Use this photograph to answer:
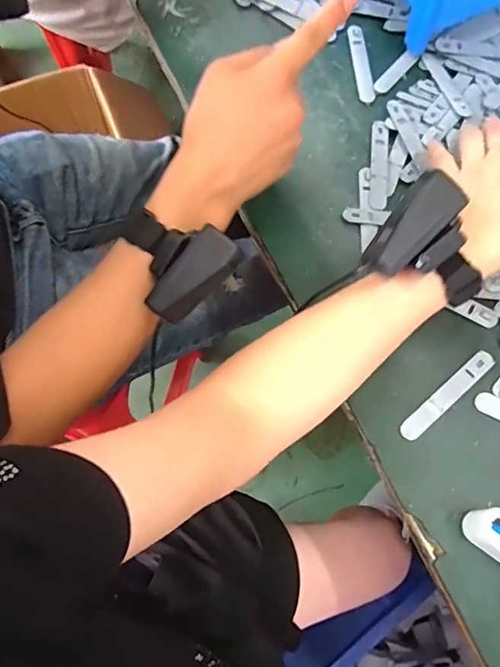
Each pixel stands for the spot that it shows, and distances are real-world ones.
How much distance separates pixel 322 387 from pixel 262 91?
209 millimetres

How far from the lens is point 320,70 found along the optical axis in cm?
50.9

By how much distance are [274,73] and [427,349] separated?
0.237 m

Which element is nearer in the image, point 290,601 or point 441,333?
point 441,333

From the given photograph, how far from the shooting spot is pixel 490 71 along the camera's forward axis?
1.632 ft

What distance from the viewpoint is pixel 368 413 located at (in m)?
0.391

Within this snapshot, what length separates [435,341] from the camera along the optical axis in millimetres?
412

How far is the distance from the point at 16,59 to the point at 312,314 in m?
1.587

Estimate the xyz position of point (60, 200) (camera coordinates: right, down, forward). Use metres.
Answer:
(-0.246, -0.172, 0.662)

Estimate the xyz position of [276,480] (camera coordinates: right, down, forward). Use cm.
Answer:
(5.8, 31.7, 109.2)

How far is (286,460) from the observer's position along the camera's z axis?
1.109 m

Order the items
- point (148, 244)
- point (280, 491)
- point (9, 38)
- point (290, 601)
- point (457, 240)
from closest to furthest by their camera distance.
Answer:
point (457, 240) → point (148, 244) → point (290, 601) → point (280, 491) → point (9, 38)

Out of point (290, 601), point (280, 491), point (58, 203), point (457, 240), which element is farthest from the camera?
point (280, 491)

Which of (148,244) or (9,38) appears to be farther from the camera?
(9,38)

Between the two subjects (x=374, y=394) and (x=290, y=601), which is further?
(x=290, y=601)

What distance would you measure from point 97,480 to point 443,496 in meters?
0.258

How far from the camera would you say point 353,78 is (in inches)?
19.94

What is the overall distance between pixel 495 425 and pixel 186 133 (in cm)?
31.8

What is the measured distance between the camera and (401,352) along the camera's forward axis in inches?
16.19

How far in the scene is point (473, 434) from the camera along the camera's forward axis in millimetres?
387

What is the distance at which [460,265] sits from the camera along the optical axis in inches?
13.30

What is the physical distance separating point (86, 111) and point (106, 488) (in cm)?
112.2

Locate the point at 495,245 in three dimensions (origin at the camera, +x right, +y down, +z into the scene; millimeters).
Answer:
(165, -59, 345)
